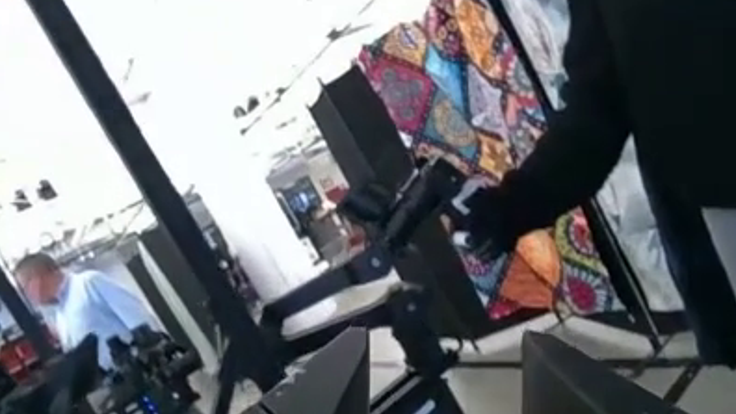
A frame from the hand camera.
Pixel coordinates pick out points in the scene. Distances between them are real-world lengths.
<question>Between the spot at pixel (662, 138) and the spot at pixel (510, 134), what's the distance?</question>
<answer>~176.3 centimeters</answer>
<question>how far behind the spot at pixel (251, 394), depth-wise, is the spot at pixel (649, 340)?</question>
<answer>~157.0 centimeters</answer>
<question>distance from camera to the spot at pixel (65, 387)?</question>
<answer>~65.9 centimeters</answer>
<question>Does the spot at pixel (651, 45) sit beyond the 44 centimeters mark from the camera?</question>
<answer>yes</answer>
